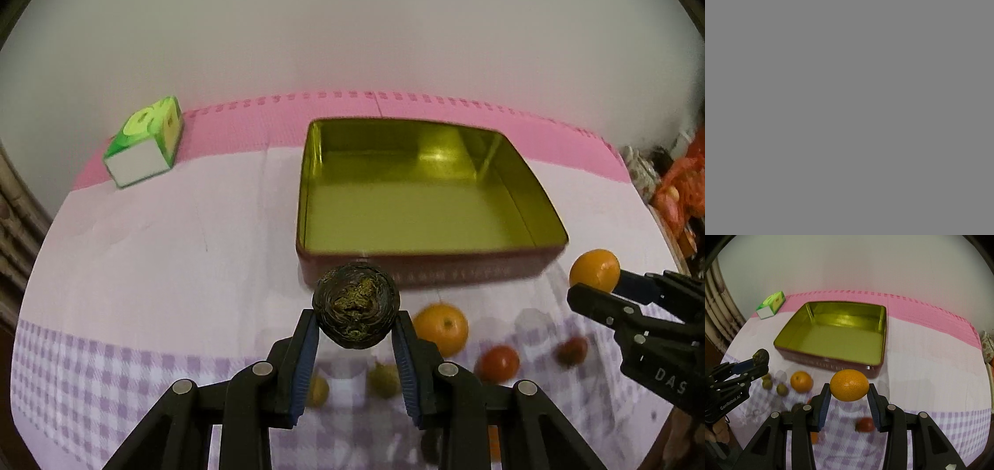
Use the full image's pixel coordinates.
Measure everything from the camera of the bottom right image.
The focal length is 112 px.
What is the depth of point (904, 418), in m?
0.062
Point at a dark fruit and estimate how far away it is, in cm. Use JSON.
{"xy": [761, 355], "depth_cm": 14.1}
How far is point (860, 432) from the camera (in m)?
0.154
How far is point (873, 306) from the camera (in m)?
0.257
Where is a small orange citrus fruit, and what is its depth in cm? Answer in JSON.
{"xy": [850, 385], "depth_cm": 10.2}
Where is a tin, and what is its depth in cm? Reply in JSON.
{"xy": [831, 361], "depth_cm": 18.4}
